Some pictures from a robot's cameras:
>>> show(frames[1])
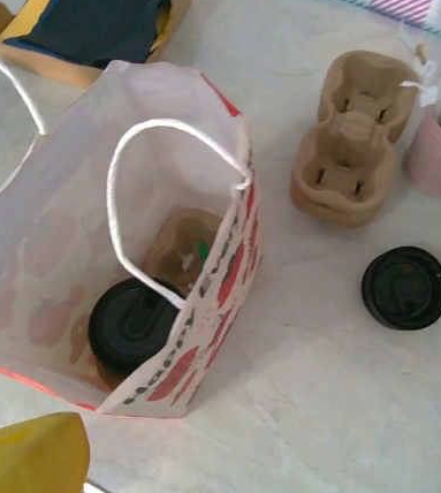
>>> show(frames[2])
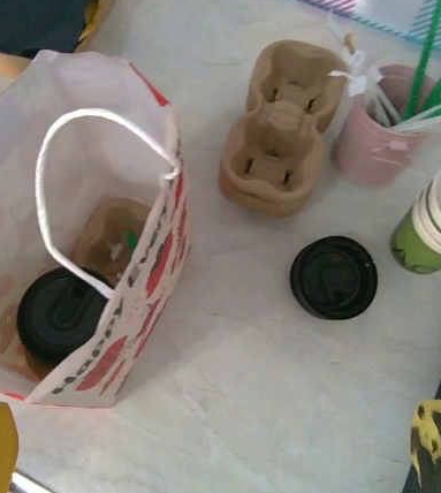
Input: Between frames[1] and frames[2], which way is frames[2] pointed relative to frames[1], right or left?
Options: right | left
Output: right
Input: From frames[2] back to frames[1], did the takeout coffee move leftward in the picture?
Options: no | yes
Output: no
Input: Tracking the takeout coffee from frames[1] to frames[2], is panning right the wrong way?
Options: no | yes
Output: yes
